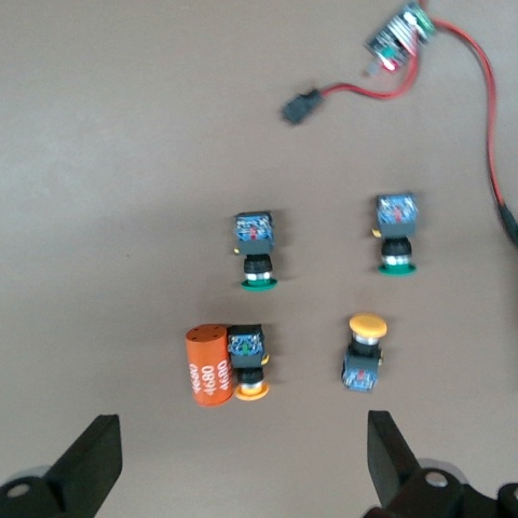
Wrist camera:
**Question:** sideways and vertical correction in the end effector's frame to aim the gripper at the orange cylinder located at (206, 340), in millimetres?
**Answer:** Aligning the claw with the orange cylinder located at (206, 340) in the tool frame takes 60 mm left and 42 mm down.

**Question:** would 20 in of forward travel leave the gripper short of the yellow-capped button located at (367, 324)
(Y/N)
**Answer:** N

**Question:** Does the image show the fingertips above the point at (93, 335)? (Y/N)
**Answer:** N.

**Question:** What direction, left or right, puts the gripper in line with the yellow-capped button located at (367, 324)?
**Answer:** Compared with the jaws, the yellow-capped button located at (367, 324) is off to the right.

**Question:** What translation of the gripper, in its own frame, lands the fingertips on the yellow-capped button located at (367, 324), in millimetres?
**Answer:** The fingertips will meet the yellow-capped button located at (367, 324) after a gripper-frame move of 107 mm right, 23 mm down and 264 mm forward.

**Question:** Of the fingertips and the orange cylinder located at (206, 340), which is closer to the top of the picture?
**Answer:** The orange cylinder located at (206, 340) is closer to the top edge than the fingertips.

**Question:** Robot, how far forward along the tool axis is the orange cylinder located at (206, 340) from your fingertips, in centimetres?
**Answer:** To be level with the orange cylinder located at (206, 340), the gripper must still advance 27.3 cm.

